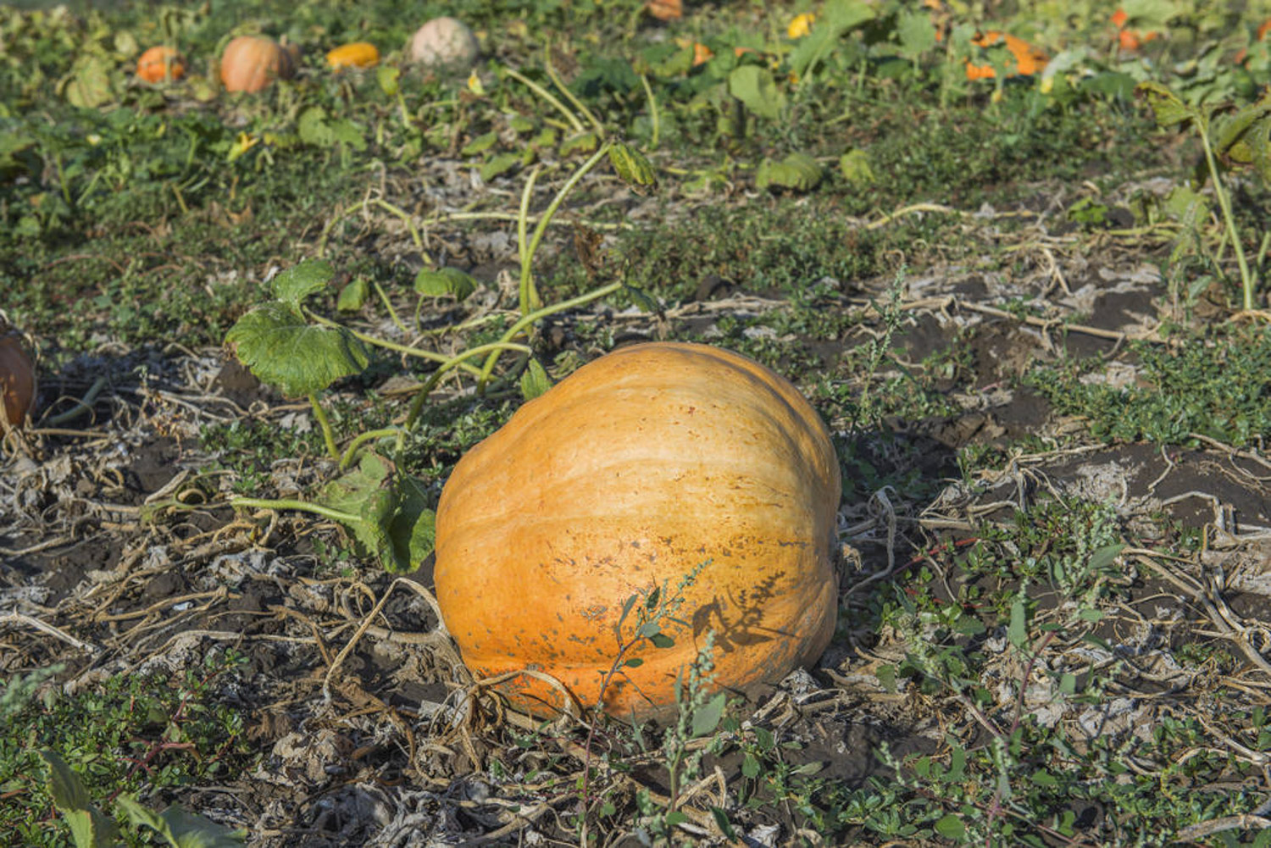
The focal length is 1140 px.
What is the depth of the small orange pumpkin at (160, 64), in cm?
885.9
